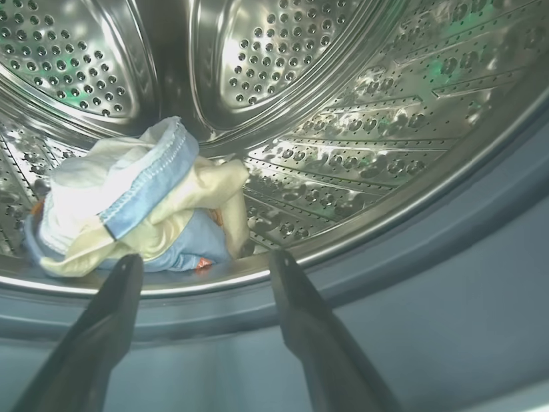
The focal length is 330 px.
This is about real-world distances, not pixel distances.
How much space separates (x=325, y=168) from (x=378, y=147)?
53 mm

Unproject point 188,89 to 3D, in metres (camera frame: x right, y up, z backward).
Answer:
(-0.102, 0.138, -0.381)

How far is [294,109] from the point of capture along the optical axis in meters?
0.417

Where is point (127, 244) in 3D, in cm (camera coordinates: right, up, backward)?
(-7.6, -2.0, -16.0)

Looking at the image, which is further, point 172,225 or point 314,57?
point 314,57

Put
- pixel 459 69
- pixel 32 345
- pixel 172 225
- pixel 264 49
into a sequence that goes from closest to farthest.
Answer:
pixel 32 345 < pixel 172 225 < pixel 459 69 < pixel 264 49

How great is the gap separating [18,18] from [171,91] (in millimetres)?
170

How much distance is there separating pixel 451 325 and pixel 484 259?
2.8 cm

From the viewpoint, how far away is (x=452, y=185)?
0.521ft

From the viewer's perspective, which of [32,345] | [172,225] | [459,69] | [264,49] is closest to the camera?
[32,345]

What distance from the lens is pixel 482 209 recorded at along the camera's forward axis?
144 millimetres

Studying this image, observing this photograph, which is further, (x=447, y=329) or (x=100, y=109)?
(x=100, y=109)

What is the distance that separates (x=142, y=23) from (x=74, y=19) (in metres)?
0.071

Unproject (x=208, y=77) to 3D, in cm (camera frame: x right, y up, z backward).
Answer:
(-7.7, 14.9, -38.0)

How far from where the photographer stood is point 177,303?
166 mm

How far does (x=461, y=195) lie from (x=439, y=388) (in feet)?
0.261

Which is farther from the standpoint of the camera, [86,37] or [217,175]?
[86,37]

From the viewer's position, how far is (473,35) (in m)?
0.288

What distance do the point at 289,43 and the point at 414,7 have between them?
124 millimetres

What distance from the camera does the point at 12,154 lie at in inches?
11.34

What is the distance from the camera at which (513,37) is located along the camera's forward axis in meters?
0.259

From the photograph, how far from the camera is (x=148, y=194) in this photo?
0.494 feet

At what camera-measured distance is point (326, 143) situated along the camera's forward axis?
0.373 metres
